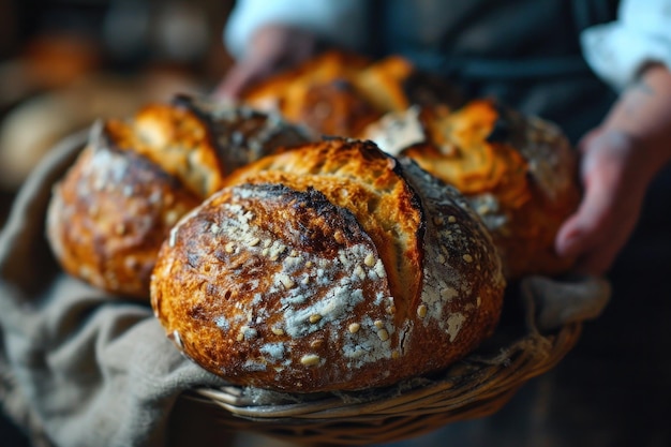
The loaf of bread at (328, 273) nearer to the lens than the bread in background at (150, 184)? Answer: yes
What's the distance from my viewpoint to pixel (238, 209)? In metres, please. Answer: 0.573 metres
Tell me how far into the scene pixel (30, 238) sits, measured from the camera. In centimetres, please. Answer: 75.6 centimetres
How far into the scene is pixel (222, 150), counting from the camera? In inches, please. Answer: 27.0 inches
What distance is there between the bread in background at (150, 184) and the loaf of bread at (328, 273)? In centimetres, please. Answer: 17.6 centimetres
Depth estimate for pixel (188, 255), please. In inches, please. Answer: 22.5 inches
